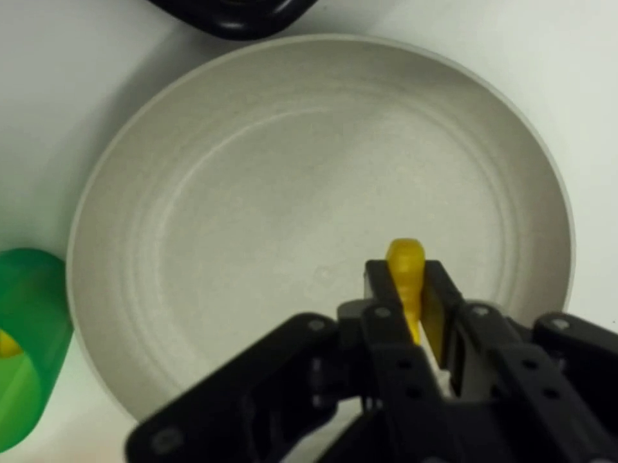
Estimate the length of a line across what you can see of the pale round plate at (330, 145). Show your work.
Real size ≈ 23.1 cm
Edge pixels: (68, 264), (542, 145)
Size in pixels = √((542 − 68)² + (264 − 145)²) = 489 px
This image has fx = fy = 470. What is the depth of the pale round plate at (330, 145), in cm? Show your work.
Depth = focal length × real size ÷ size in pixels = 470 × 23.1 ÷ 489 = 22.2 cm
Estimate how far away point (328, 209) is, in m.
0.249
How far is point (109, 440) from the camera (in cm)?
29.9
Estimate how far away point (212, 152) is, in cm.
22.9
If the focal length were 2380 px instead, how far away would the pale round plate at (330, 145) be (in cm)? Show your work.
Depth = focal length × real size ÷ size in pixels = 2380 × 23.1 ÷ 489 = 112.4 cm
